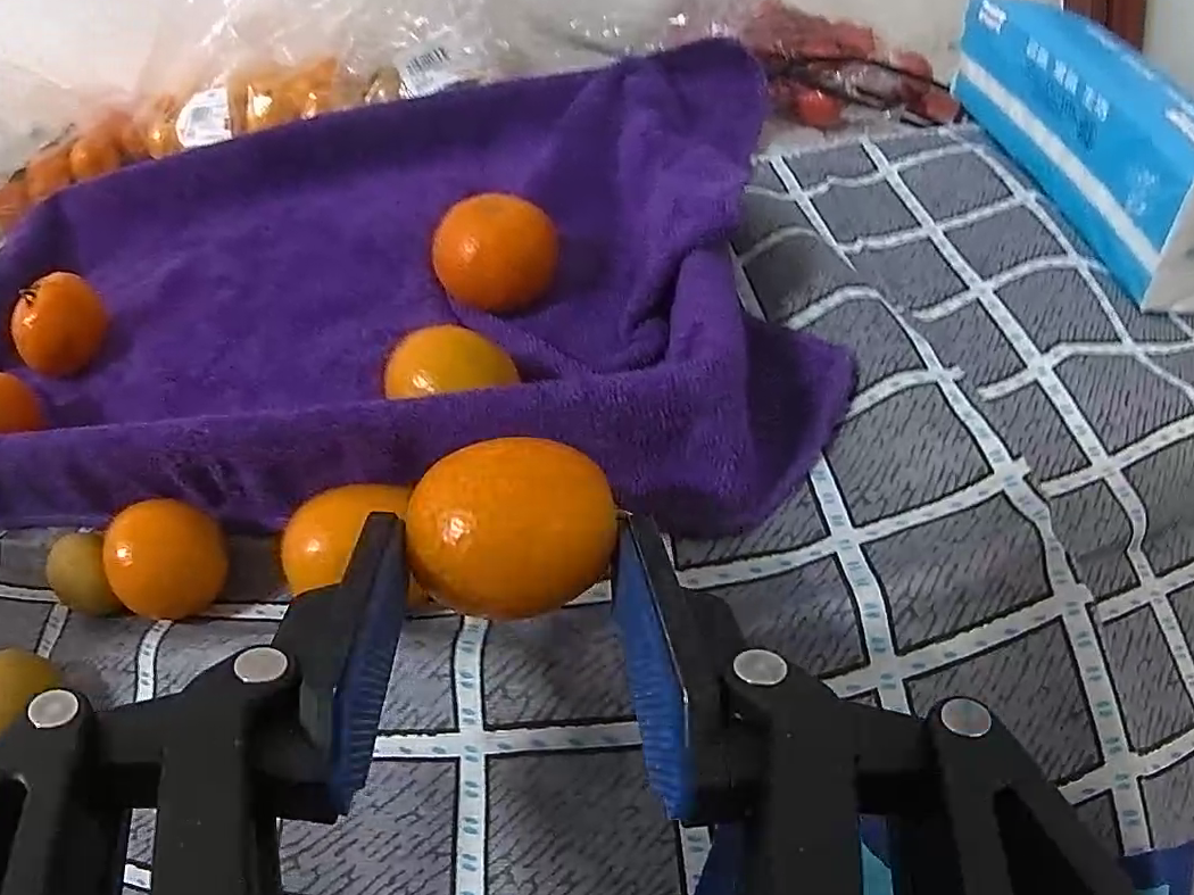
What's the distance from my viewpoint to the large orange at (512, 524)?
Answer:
That's 10.7cm.
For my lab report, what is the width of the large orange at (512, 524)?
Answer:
I'd say 3.4cm.
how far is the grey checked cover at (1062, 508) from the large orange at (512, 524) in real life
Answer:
Roughly 13.0cm.
